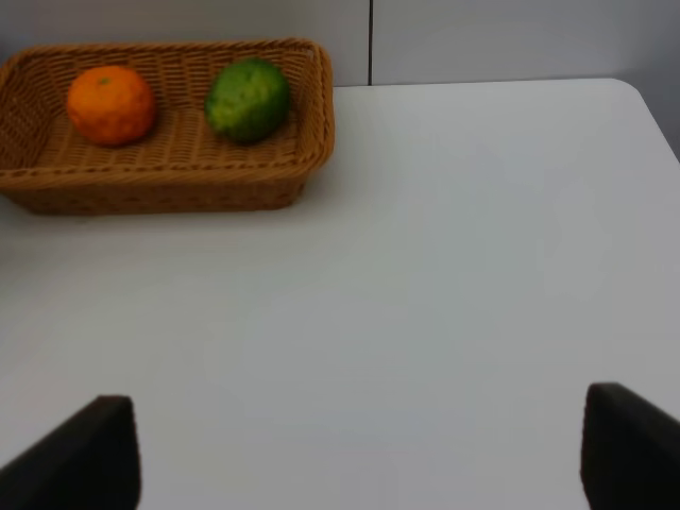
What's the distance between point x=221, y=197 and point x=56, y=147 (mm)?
185

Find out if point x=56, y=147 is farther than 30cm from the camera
yes

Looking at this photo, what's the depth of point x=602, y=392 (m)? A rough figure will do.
0.12

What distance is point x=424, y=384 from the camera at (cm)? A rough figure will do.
43

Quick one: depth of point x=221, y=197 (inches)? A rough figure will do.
21

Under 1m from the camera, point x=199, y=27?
yes

